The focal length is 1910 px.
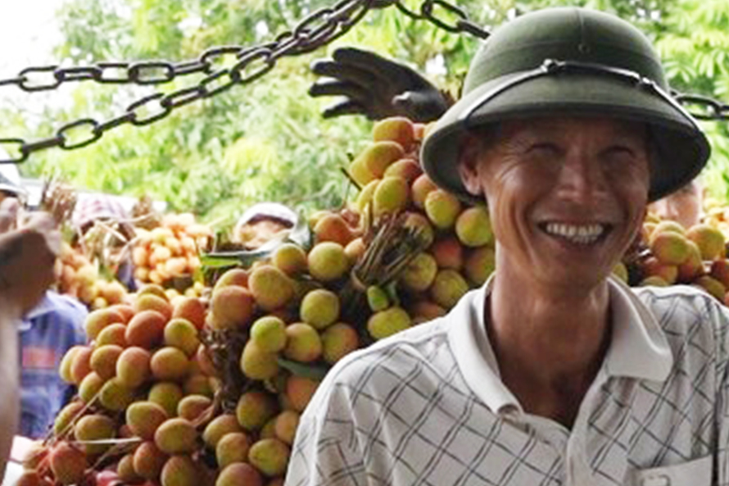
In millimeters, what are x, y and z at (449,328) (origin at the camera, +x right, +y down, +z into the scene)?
(95, 95, 2146)

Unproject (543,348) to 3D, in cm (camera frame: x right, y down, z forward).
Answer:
(20, 12, 210)

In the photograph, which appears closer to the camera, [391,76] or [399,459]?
[399,459]

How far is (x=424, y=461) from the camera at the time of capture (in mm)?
2027

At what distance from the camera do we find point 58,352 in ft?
14.8

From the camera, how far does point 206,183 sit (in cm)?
1116

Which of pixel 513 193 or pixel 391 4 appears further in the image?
pixel 391 4

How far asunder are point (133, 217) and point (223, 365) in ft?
12.1

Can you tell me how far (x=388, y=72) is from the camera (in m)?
2.93

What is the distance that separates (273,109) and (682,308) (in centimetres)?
862

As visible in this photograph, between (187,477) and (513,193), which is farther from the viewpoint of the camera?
(187,477)

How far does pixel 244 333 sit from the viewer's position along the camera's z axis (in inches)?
105

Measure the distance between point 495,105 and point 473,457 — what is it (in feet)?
1.23

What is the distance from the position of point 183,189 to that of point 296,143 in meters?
1.01

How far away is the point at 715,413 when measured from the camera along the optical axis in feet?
6.97

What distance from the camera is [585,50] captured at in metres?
2.08

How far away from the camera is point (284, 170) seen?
35.4 feet

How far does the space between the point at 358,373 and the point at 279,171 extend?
8.66m

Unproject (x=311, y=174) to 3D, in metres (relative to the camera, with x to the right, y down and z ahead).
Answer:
(-0.30, -0.39, 10.72)

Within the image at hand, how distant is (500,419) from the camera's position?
204 cm

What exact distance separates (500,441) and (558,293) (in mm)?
173
